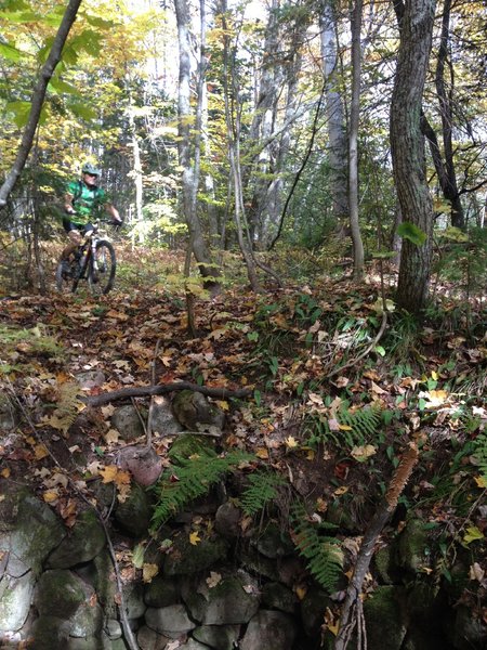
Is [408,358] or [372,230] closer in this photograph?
[408,358]

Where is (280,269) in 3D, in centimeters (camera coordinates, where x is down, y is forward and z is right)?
(-109, 877, 73)

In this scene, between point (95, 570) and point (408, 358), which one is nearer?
point (95, 570)

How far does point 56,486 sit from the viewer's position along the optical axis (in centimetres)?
370

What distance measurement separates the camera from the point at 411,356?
4.63 meters

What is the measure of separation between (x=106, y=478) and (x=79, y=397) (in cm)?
86

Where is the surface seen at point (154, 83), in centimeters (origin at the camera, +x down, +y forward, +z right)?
(-1124, 2095, -417)

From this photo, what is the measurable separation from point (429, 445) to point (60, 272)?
5835mm

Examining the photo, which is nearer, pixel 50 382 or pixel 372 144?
pixel 50 382

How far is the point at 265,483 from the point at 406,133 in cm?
354

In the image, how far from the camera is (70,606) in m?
3.48

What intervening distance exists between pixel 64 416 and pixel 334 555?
254 centimetres

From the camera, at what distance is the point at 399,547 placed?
3.57 metres

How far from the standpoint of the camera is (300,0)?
8445 millimetres

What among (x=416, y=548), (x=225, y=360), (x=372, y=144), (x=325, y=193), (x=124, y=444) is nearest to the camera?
(x=416, y=548)

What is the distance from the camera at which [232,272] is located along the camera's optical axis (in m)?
9.12

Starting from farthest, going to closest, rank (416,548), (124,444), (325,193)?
(325,193)
(124,444)
(416,548)

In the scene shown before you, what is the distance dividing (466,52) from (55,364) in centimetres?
742

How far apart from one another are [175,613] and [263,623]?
75cm

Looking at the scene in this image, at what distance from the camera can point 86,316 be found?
5.66m

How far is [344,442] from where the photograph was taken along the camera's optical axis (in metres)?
4.21

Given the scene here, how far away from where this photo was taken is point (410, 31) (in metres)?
4.30

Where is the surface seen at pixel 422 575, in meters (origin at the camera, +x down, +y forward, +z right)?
(1.89, 3.38, 1.35)
